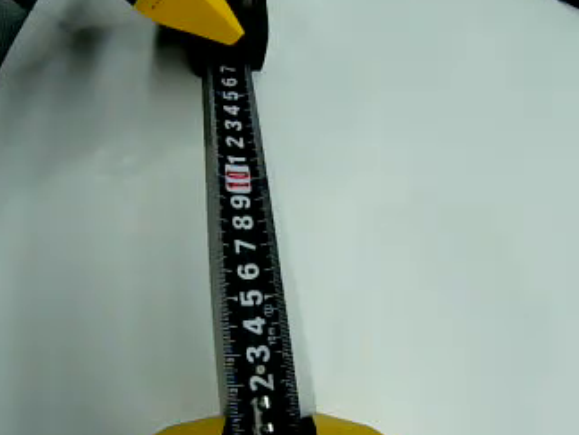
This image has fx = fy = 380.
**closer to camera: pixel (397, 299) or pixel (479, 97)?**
pixel (397, 299)

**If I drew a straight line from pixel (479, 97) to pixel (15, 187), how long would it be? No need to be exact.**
27 cm

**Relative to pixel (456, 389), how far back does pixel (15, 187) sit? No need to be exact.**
3 cm

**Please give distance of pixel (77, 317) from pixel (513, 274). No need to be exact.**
19 cm

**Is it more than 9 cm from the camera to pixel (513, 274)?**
yes

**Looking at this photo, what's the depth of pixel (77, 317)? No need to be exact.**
14 cm

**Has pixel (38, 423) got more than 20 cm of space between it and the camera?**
no

